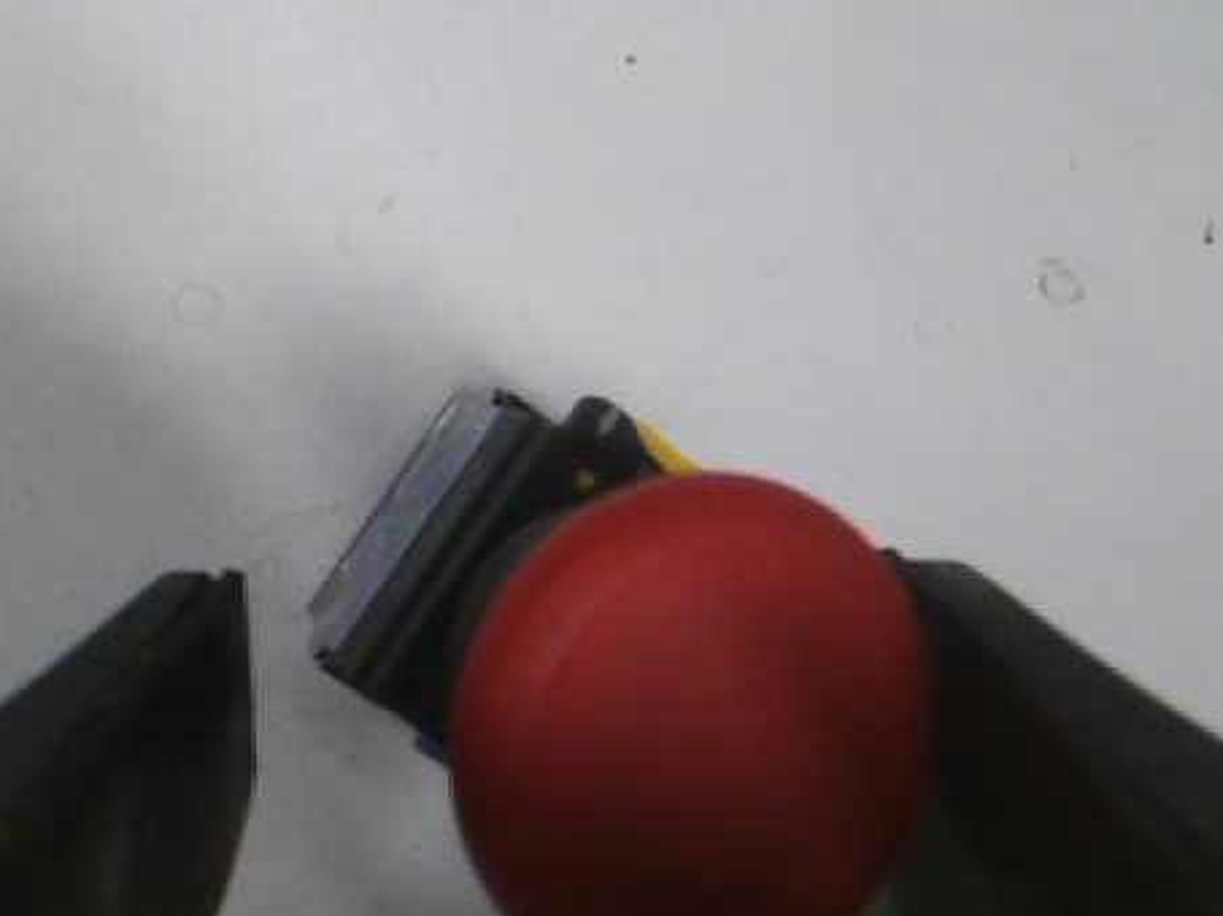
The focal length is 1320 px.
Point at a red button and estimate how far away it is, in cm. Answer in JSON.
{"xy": [692, 730], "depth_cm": 9.9}
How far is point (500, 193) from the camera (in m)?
0.169
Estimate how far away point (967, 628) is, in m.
0.104
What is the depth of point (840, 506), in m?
0.192
